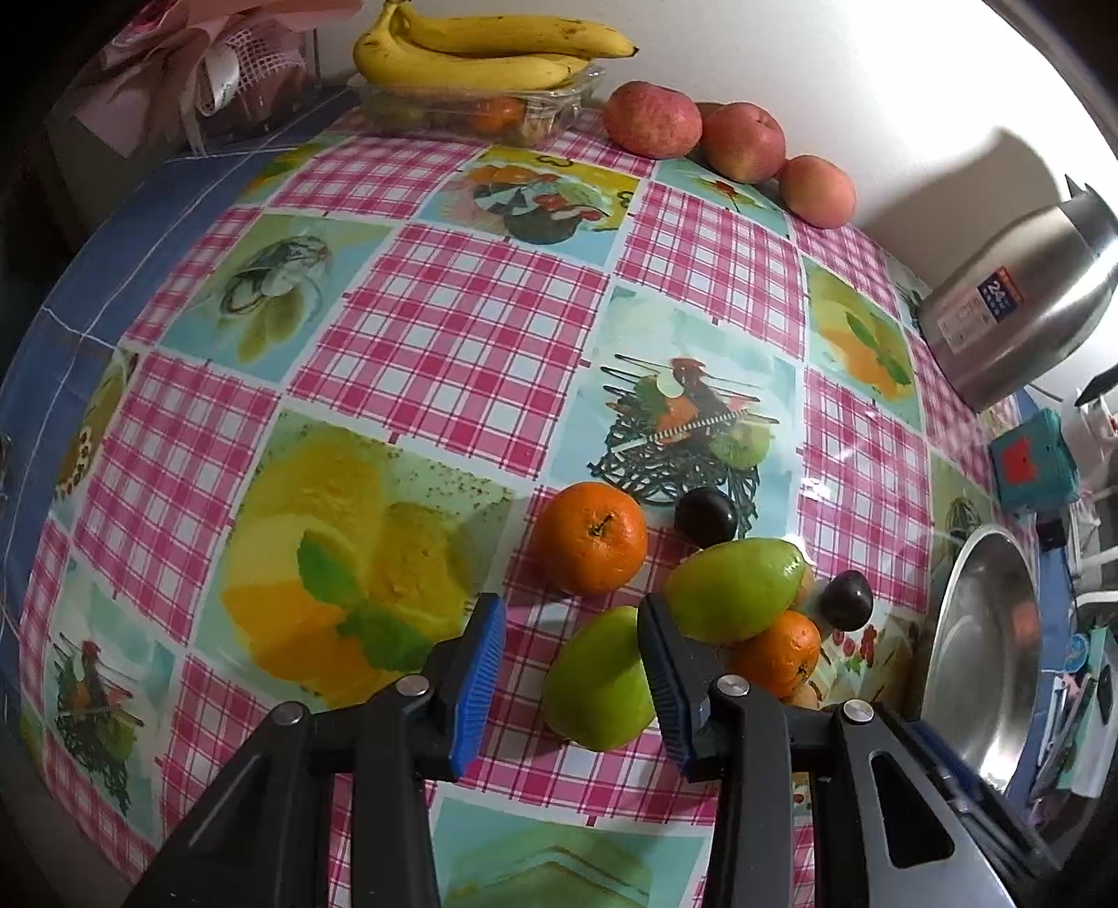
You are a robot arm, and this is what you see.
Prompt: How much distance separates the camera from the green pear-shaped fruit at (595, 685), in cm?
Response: 11.9

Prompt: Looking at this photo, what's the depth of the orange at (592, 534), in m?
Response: 0.138

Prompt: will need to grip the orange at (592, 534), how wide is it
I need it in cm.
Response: 3.8

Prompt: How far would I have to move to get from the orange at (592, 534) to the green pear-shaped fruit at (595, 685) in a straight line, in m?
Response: 0.048

